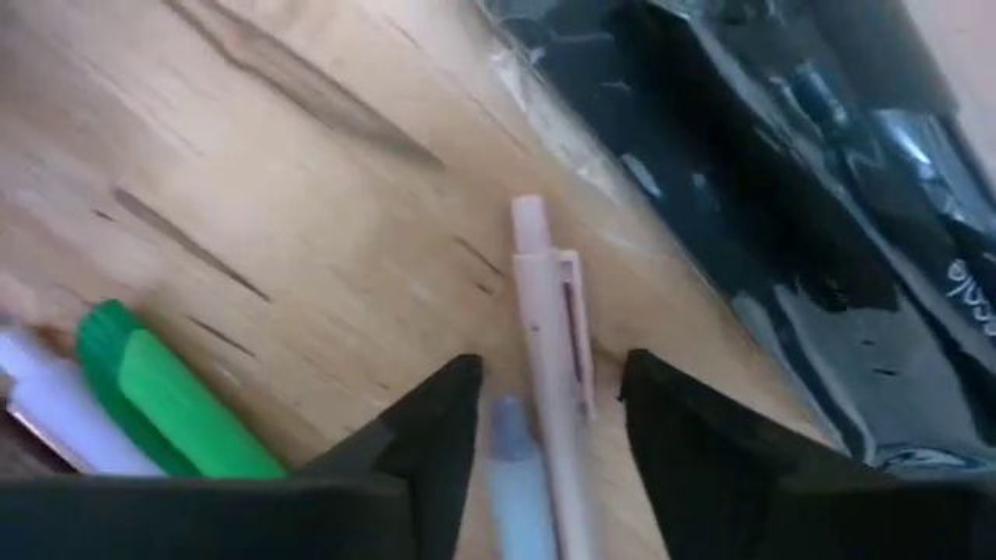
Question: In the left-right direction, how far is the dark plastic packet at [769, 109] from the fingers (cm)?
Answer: 4.1 centimeters to the right

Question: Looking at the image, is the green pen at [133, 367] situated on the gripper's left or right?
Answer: left

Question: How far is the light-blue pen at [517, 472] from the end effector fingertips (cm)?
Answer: about 2.6 centimeters

